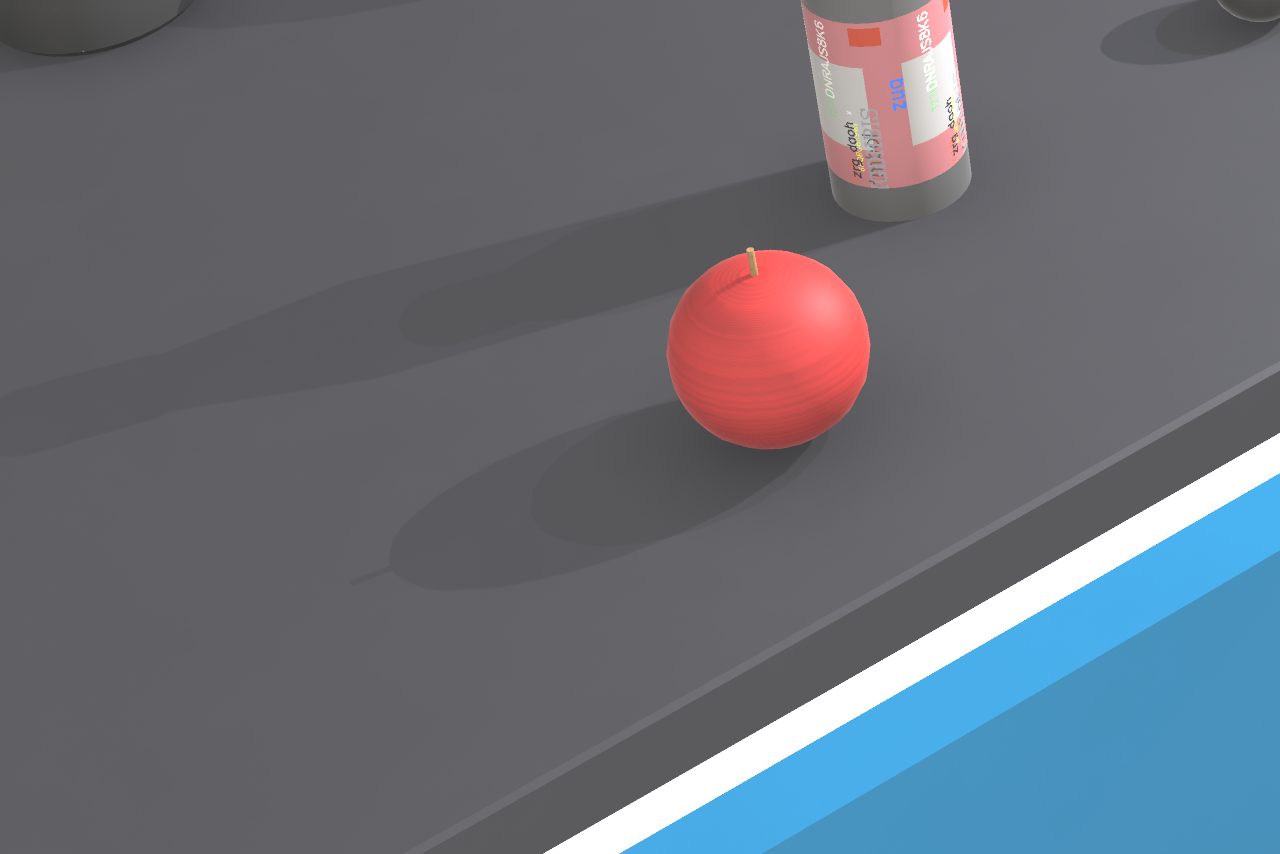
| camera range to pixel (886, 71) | 1.23 m |
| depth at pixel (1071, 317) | 1.21 m |
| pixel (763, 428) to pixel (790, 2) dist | 0.31 m |
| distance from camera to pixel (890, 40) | 1.23 m |
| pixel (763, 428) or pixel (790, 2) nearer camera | pixel (763, 428) |
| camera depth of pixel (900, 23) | 1.22 m |
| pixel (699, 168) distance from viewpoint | 1.32 m |
